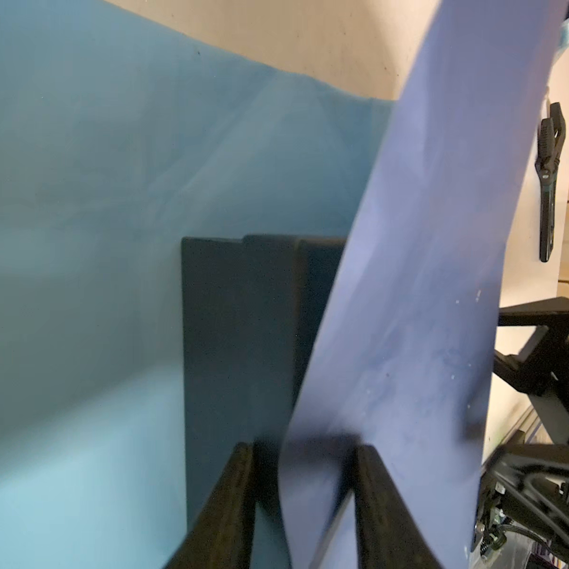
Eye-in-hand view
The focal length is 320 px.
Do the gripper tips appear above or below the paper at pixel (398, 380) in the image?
below
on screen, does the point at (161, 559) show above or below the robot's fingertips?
below
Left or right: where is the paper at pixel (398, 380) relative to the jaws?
right
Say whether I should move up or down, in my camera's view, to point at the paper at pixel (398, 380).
up
